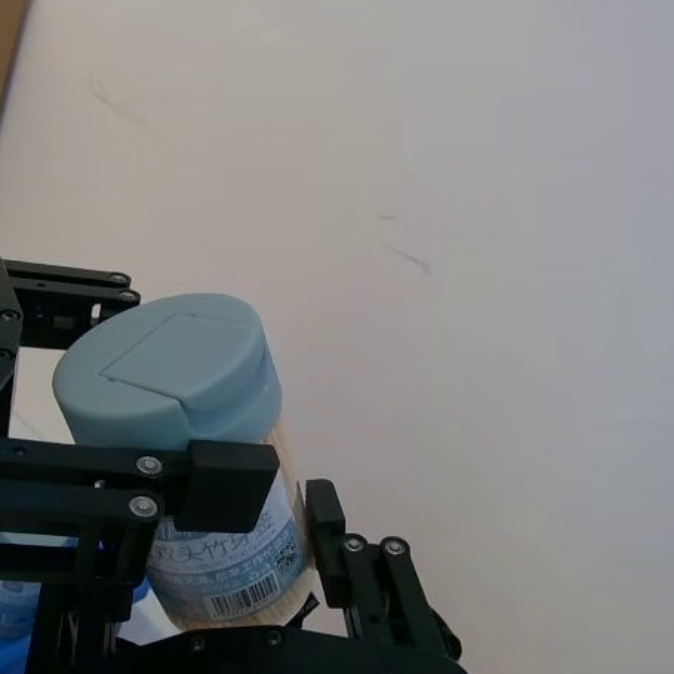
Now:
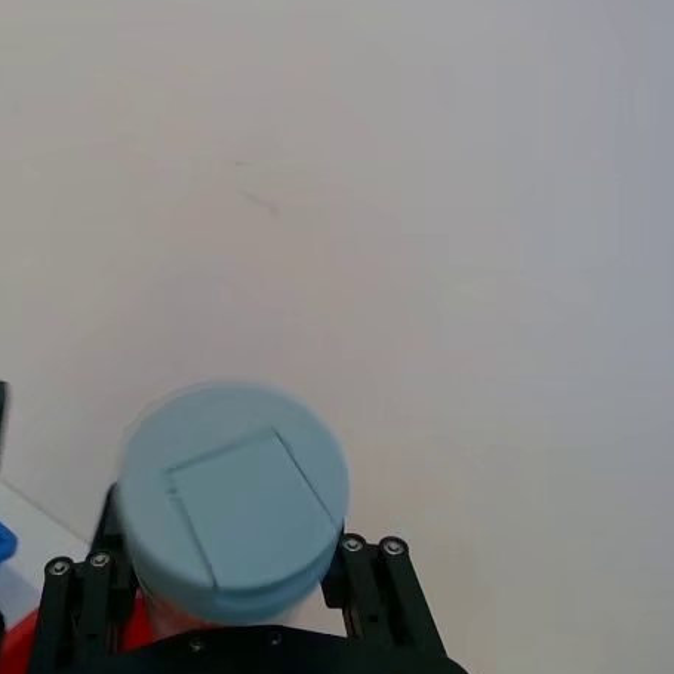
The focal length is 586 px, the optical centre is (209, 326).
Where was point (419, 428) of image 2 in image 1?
[584, 511]
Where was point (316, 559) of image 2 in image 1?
on the gripper
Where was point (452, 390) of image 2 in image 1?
[626, 473]
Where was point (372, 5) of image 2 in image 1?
[542, 61]
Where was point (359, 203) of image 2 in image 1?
[520, 265]
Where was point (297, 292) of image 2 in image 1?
[445, 354]
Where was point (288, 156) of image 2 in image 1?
[441, 213]
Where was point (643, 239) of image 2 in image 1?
out of view
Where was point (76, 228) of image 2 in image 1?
[216, 276]
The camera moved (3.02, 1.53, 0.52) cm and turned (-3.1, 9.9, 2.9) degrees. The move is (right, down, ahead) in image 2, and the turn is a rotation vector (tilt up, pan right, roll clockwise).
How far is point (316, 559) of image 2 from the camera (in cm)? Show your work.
Same point in image 1: it moves with the camera, so can't triangulate
Depth: about 10.3 cm
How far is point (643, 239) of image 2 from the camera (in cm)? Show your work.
Same point in image 1: out of view, so can't triangulate
Depth: about 33.6 cm
